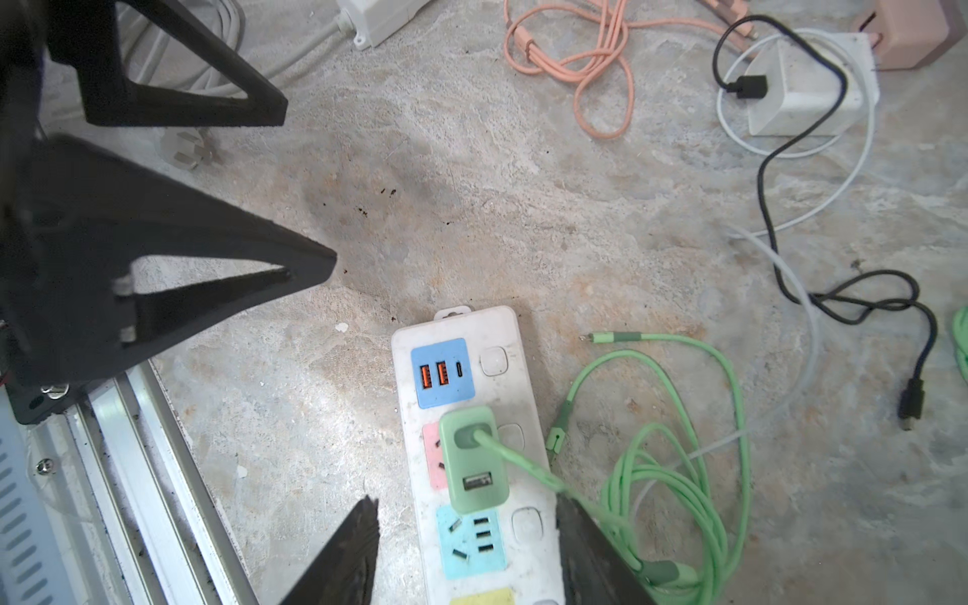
What's the grasp width for the green plug?
=> Maybe 24 millimetres.
From the white power strip at pixel (503, 335), how far is the green plug at pixel (475, 461)?
=> Around 77 millimetres, point to point.
Depth of the green plug from the viewer?
=> Close to 147 millimetres.
